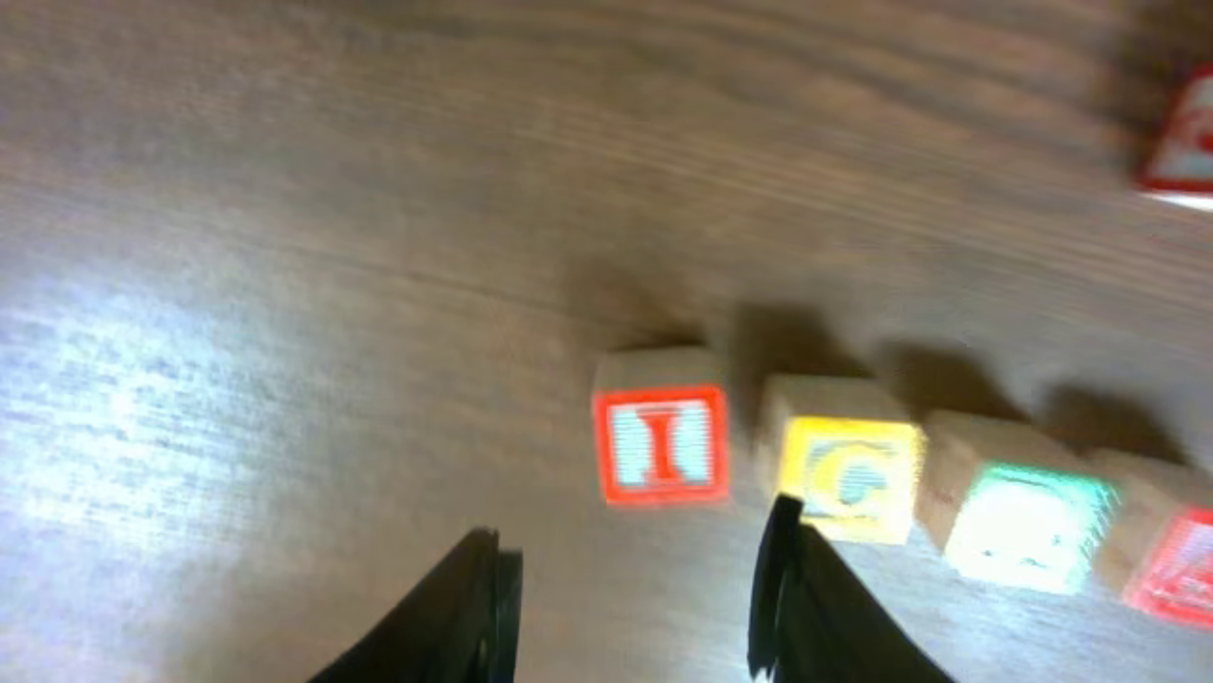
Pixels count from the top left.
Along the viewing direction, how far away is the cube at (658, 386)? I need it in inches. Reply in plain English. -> Close to 5.7 inches.
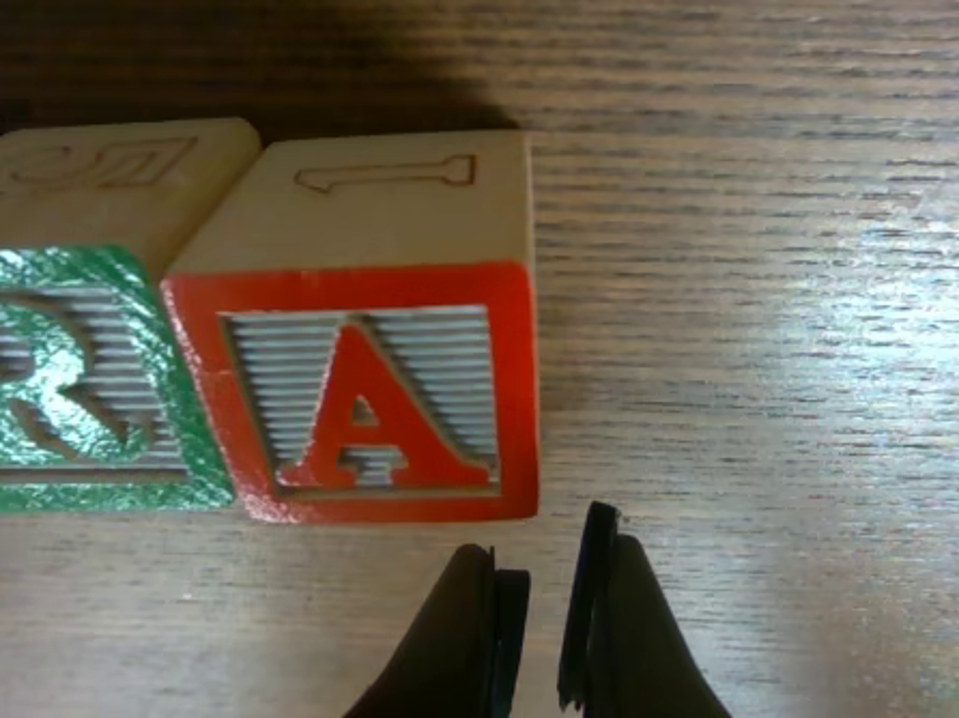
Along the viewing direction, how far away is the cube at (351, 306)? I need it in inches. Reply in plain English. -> Close to 2.2 inches.
